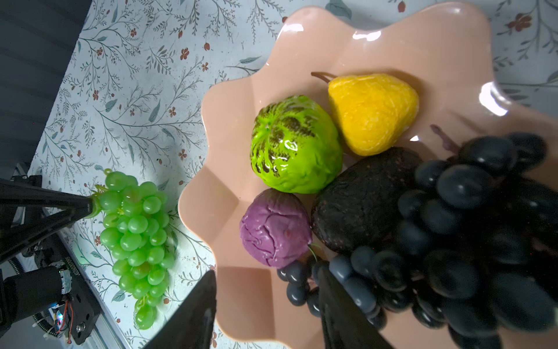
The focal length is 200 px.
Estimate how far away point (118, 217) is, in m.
0.209
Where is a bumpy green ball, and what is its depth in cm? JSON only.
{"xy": [295, 144], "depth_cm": 12.4}
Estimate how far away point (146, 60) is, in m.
0.307
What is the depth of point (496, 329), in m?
0.079
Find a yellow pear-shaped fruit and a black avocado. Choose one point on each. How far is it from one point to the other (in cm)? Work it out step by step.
Yellow pear-shaped fruit: pixel (374, 111), depth ≈ 12.3 cm
Black avocado: pixel (362, 197), depth ≈ 13.2 cm
Gap across the image ≈ 5.2 cm
Depth gap = 13.2 − 12.3 = 0.9 cm
Total distance = √(gap across the image² + depth gap²) = √(5.2² + 0.9²) = 5.3 cm
